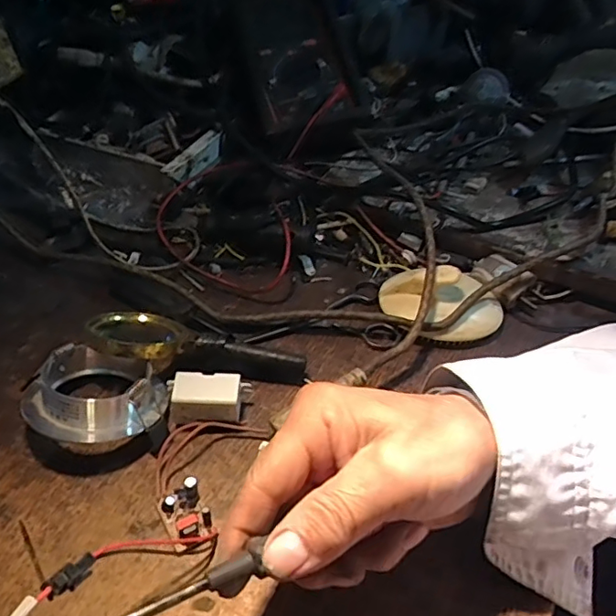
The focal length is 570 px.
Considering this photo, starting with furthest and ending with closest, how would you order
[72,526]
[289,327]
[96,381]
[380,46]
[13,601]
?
[380,46] → [289,327] → [96,381] → [72,526] → [13,601]

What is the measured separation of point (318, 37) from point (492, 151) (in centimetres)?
21.9

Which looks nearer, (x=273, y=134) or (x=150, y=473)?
(x=150, y=473)

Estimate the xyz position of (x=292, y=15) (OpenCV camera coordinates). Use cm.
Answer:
(-1.6, -30.7, 59.8)

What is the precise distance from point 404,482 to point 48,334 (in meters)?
0.30

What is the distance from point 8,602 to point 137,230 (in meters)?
0.31

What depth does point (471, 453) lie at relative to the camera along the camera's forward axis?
0.791 feet

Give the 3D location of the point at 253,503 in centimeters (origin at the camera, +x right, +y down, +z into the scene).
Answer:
(-2.3, 8.2, 23.8)

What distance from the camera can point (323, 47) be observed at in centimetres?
60.3

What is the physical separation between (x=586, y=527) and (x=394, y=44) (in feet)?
2.09

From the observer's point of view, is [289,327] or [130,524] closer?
[130,524]

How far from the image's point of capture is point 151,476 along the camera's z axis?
332 millimetres

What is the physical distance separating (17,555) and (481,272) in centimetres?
37.4

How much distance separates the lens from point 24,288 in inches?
17.54

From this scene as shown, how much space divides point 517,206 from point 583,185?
0.299ft

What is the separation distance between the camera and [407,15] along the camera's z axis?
0.72m

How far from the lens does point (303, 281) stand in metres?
0.47

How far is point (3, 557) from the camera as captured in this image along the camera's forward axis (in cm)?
29.5

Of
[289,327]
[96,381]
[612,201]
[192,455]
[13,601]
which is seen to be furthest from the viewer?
[612,201]

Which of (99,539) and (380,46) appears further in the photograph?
(380,46)

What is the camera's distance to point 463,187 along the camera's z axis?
1.754ft

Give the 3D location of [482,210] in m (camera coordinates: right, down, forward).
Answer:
(0.157, -0.088, 0.512)

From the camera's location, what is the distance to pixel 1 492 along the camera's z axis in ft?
1.05
